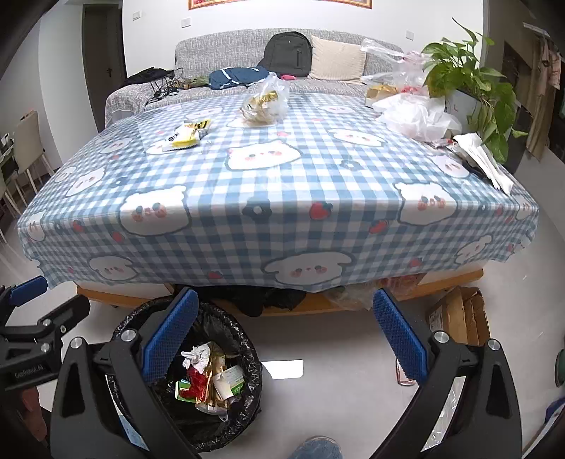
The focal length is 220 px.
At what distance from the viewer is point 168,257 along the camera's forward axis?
0.270 metres

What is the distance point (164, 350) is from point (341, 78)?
1705 mm

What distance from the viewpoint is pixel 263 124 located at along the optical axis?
0.382m

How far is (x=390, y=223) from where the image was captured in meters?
0.246

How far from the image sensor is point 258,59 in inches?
49.23

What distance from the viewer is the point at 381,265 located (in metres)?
0.314

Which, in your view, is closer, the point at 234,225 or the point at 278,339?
the point at 234,225

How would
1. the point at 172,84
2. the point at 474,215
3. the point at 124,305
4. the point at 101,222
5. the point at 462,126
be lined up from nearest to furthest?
the point at 101,222 → the point at 474,215 → the point at 462,126 → the point at 124,305 → the point at 172,84

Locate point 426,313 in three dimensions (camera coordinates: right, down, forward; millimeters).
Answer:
(452, 273, 571)

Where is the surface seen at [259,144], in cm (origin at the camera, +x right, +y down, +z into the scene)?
(-4.3, -13.0, 31.3)

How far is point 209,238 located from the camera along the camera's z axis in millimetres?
246

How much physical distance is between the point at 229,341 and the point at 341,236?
28.9cm

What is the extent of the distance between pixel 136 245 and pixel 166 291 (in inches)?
7.91

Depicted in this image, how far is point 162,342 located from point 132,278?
335mm

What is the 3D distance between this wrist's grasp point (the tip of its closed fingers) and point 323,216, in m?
0.120

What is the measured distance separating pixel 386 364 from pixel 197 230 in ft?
1.926

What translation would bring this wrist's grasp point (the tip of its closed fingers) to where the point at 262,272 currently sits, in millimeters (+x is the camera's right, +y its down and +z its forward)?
(-38, 23, 175)

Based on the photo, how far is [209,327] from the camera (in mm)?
382

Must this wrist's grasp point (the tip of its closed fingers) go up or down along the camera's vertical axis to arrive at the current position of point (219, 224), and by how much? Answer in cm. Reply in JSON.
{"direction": "up", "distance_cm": 4.2}

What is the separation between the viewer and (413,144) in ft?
1.179

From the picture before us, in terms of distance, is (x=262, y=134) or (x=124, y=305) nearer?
(x=262, y=134)

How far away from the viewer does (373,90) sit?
0.507 metres

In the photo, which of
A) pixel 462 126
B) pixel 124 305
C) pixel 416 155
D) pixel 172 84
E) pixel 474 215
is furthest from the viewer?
pixel 172 84

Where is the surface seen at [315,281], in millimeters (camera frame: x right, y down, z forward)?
(42, 79, 324)

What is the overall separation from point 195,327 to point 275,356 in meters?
0.236

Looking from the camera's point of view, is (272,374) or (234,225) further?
(272,374)

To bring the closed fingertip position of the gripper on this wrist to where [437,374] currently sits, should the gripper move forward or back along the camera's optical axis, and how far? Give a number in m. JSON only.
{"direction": "back", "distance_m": 0.085}
